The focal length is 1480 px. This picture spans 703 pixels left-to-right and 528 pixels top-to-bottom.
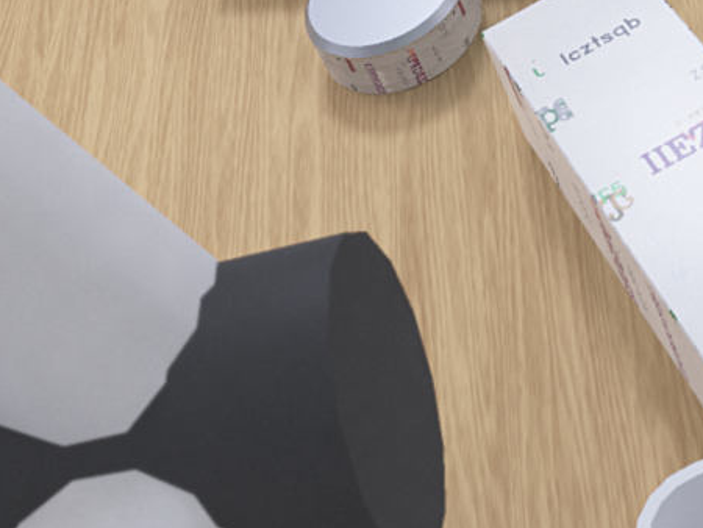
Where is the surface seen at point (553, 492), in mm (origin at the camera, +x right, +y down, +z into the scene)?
(77, 87, 565)

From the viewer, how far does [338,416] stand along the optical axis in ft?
0.757

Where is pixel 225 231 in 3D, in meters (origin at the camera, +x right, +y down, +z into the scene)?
(-0.061, -0.015, 0.713)

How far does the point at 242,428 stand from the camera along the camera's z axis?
0.773 ft

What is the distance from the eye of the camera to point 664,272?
1.703ft

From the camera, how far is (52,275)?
0.774ft

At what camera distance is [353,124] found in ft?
2.377

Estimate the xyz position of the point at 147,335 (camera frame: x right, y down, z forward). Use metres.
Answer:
(-0.033, 0.012, 0.242)

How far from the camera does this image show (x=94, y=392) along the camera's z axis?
0.240m

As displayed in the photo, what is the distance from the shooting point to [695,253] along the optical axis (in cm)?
51.9

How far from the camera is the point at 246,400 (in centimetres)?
23.6

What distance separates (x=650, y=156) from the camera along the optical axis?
552 millimetres
